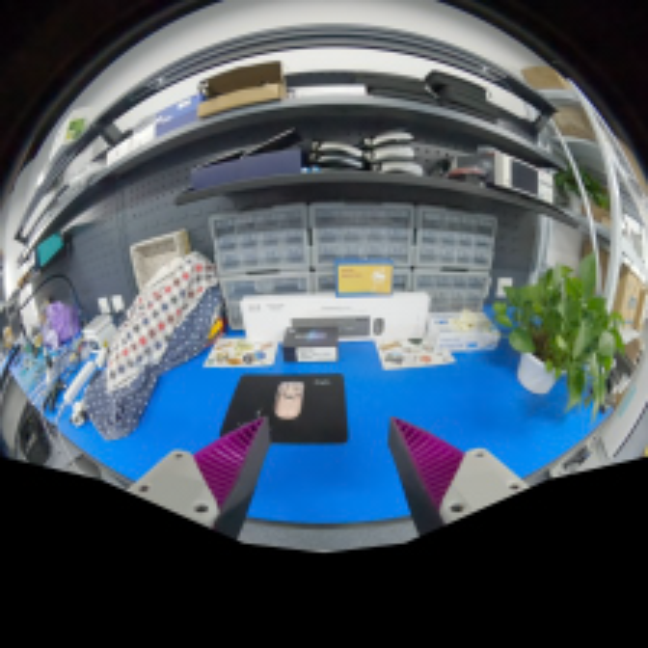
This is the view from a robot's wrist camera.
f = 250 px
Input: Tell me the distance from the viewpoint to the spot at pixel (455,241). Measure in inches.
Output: Somewhere near 25.7 in.
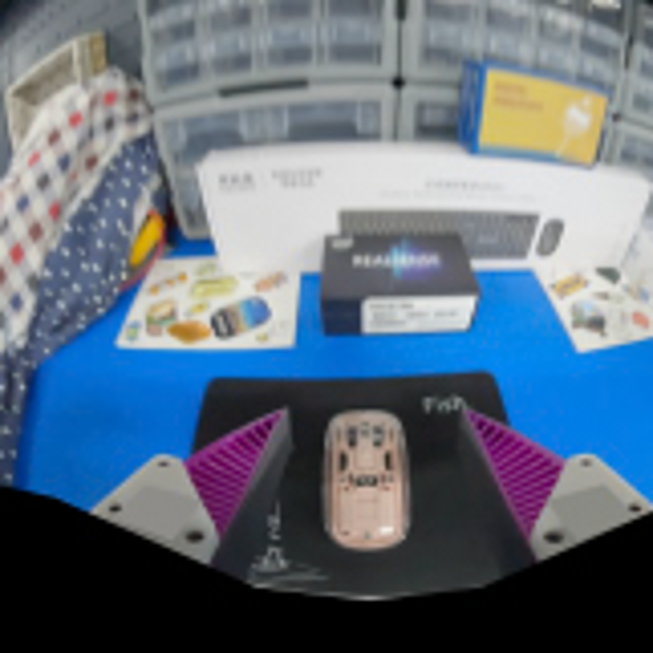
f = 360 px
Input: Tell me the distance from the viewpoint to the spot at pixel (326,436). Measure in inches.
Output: Somewhere near 10.4 in.
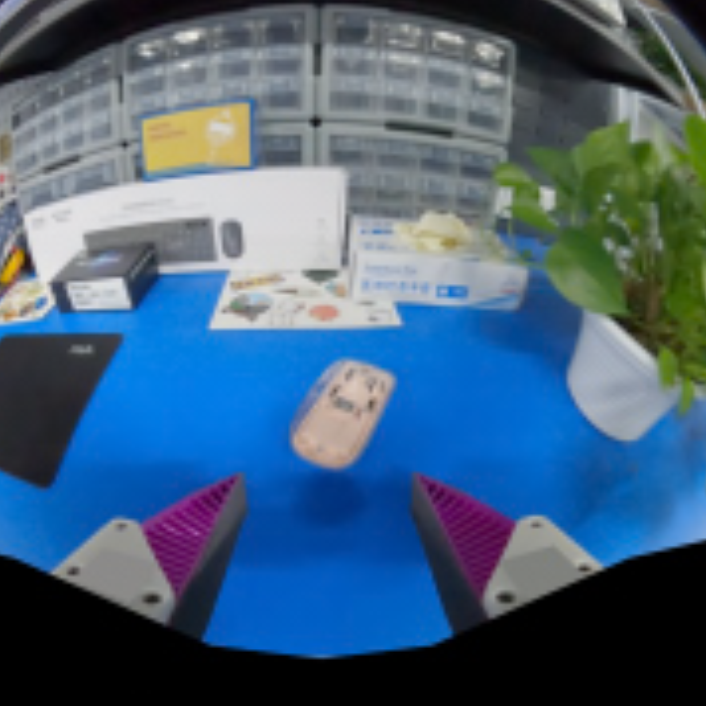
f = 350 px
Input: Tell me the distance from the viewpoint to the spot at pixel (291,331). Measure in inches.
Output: Somewhere near 14.2 in.
